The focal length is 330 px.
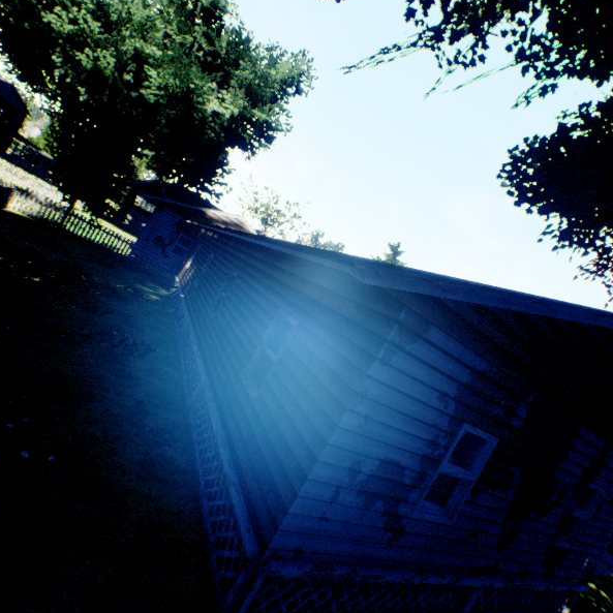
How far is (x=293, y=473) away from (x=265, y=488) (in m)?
0.61

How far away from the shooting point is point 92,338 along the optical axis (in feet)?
30.9

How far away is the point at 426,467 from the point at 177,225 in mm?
22257

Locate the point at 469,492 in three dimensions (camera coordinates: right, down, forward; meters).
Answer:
(2.67, 3.03, 5.37)

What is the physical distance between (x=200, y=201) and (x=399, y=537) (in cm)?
6301

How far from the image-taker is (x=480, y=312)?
14.4ft

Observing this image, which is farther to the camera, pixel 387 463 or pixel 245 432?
pixel 245 432

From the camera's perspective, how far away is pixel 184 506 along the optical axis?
559cm

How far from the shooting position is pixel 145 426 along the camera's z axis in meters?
7.04

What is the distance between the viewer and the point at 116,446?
607 cm

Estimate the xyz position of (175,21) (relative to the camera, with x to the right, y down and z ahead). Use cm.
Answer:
(-1329, -2899, 3356)

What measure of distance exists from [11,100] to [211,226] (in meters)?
58.8

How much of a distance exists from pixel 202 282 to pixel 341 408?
11457 millimetres

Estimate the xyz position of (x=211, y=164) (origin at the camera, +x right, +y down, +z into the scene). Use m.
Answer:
(-9.78, -14.64, 34.23)

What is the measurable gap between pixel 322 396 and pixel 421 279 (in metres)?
2.13

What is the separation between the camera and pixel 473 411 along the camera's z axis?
4878 mm

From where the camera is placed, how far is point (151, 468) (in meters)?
6.00

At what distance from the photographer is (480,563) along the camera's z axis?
20.0 ft

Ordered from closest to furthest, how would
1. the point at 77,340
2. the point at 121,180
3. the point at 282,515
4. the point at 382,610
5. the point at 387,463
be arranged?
the point at 282,515 < the point at 387,463 < the point at 382,610 < the point at 77,340 < the point at 121,180

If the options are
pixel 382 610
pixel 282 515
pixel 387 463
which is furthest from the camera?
pixel 382 610

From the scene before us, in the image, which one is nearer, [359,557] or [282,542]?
[282,542]

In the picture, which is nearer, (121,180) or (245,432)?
(245,432)

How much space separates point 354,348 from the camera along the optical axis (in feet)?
14.0
